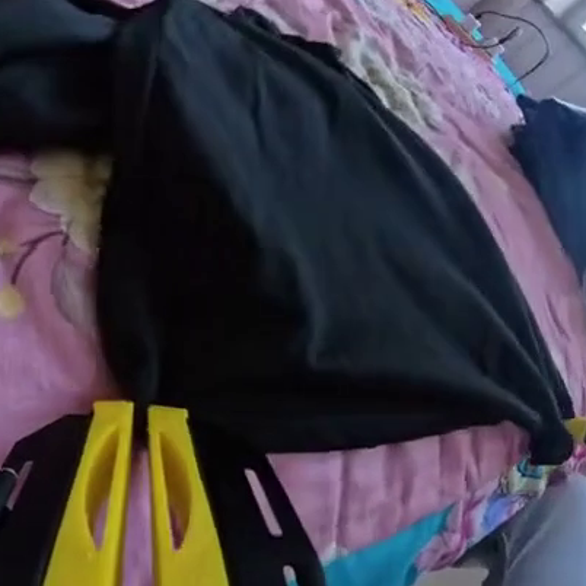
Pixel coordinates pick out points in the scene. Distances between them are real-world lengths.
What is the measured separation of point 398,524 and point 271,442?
5.64 inches

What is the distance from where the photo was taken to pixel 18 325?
0.515 feet

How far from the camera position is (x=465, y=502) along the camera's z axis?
0.333 m

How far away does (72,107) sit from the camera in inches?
7.33

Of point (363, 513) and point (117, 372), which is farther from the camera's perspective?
point (363, 513)

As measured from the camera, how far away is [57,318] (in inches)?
6.67

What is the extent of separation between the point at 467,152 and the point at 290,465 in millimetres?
541

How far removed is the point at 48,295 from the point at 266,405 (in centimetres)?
12.2

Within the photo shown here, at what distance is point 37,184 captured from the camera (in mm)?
188

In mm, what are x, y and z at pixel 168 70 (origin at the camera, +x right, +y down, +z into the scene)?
(-55, -119, 198)

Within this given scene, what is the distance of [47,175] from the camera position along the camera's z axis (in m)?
0.193

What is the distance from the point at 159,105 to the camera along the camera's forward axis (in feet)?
0.643

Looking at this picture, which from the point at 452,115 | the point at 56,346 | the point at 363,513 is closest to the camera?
the point at 56,346

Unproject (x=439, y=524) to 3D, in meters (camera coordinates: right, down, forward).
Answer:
(0.135, 0.179, 0.307)

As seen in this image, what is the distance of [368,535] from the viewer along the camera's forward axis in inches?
9.91

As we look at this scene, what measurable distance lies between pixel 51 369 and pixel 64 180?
0.106m

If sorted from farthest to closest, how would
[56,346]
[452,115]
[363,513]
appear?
[452,115]
[363,513]
[56,346]

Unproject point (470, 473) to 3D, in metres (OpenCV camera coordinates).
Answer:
(0.163, 0.142, 0.330)

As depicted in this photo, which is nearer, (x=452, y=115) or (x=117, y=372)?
(x=117, y=372)

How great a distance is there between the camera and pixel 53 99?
0.178 meters

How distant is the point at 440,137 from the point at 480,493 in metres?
0.432

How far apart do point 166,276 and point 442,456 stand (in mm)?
252

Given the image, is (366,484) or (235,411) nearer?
(235,411)
